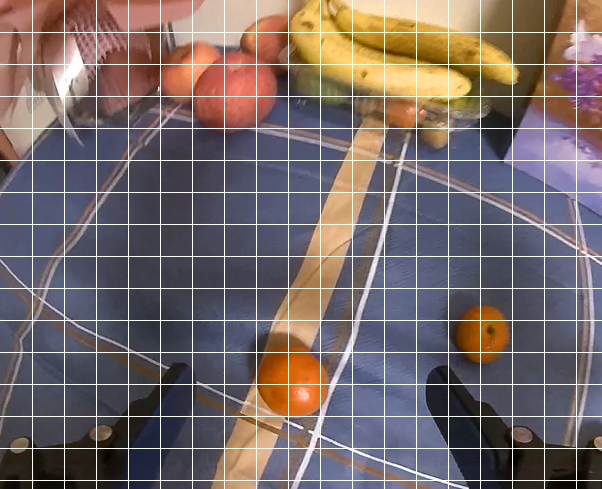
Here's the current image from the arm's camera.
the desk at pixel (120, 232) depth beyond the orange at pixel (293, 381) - 7.7 centimetres
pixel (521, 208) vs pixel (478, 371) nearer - pixel (478, 371)
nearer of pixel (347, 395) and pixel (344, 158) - pixel (347, 395)
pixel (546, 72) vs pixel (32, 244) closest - pixel (546, 72)
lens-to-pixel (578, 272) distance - 20.5 centimetres
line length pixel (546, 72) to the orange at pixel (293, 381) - 31.2 centimetres
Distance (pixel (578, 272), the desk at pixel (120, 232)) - 38.8 centimetres
